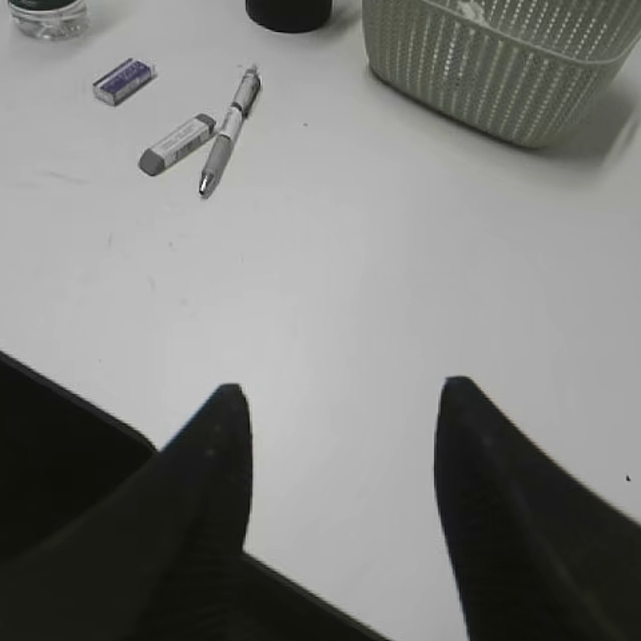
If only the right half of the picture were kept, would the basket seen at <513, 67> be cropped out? No.
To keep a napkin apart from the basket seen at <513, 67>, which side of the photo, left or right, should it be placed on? Left.
